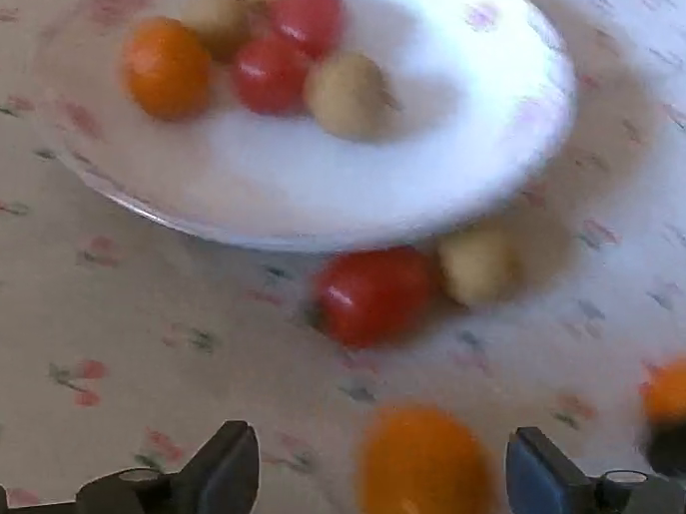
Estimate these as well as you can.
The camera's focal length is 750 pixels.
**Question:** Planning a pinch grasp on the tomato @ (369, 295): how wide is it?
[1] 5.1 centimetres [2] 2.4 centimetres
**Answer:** [2] 2.4 centimetres

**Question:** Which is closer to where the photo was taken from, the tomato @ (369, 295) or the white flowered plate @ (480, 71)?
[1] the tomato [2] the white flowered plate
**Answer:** [1] the tomato

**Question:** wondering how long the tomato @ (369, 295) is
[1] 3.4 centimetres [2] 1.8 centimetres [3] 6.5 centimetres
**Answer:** [1] 3.4 centimetres

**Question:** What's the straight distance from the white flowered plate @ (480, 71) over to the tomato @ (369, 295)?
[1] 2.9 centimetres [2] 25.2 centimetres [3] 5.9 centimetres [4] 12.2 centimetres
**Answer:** [4] 12.2 centimetres

